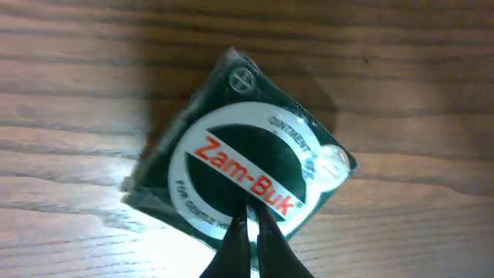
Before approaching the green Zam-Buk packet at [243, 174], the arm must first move 0.000 m left and 0.020 m up.
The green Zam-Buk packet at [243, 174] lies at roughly 0.094 m from the camera.
